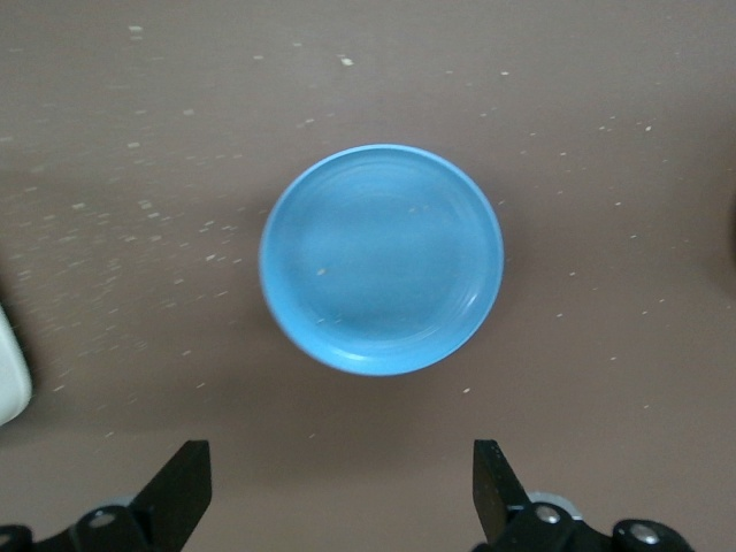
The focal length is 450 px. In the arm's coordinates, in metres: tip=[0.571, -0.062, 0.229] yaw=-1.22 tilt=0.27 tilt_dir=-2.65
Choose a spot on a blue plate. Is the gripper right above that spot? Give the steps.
Blue plate: pixel (381, 258)
Where the gripper would land: (348, 258)
Error right in the picture ~ 0.029 m
Error up in the picture ~ 0.000 m
Picture right, in the arm's axes = (cos(yaw), sin(yaw)) = (cos(-1.22), sin(-1.22)) = (0.344, -0.939)
Picture up, in the arm's axes = (-sin(yaw), cos(yaw)) = (0.939, 0.344)
Move = error right * picture right + error up * picture up = 0.029 * (0.344, -0.939) + 0.000 * (0.939, 0.344) = (0.010, -0.027) m
Target = tip + move = (0.571, -0.062) + (0.010, -0.027) = (0.581, -0.089) m
Distance to move = sqrt(0.010**2 + (-0.027)**2) = 0.029 m
Lined up (within 0.02 m)? 0.029 >= 0.02, so no
